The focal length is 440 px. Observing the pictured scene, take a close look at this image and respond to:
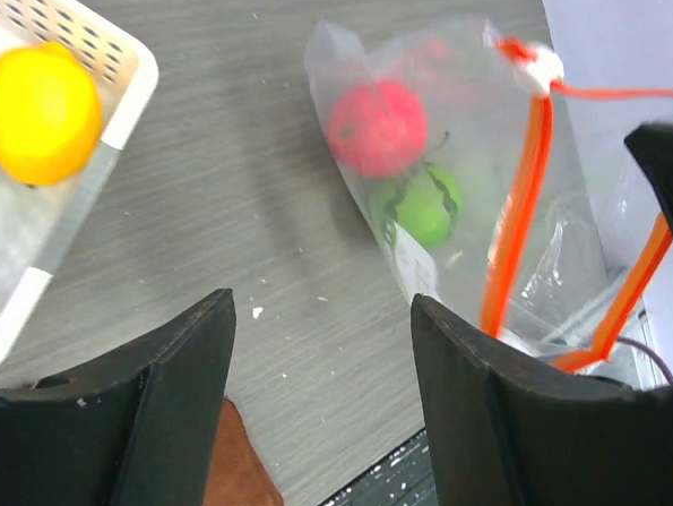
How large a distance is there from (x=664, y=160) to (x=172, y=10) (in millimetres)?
353

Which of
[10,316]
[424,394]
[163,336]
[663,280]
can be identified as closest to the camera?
[163,336]

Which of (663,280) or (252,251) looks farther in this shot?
(663,280)

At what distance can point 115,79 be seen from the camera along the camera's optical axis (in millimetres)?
302

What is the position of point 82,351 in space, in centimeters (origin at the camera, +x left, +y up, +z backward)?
(18.4, -7.1, -31.4)

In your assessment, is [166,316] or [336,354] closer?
[166,316]

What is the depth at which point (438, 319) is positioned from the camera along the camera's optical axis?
0.116 meters

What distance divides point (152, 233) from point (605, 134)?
0.635 meters

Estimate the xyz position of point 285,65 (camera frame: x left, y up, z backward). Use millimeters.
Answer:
(46, 171, -400)

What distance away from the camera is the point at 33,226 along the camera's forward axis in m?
0.298

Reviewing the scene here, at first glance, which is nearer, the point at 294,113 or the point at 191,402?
the point at 191,402

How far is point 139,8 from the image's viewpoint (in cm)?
33.8

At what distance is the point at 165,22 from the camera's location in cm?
34.7

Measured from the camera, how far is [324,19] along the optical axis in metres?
0.421

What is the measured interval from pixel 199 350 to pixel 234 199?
280 millimetres

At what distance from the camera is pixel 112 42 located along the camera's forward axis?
0.854 feet

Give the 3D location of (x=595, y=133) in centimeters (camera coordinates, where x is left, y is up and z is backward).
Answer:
(-38.4, 17.7, -65.5)

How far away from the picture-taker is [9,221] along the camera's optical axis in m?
0.292

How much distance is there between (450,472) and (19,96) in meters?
0.290

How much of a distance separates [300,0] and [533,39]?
0.343 meters

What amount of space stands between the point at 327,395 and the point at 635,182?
0.543m

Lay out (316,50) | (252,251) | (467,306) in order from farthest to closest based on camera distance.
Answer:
1. (467,306)
2. (316,50)
3. (252,251)

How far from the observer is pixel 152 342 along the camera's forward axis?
3.78 inches
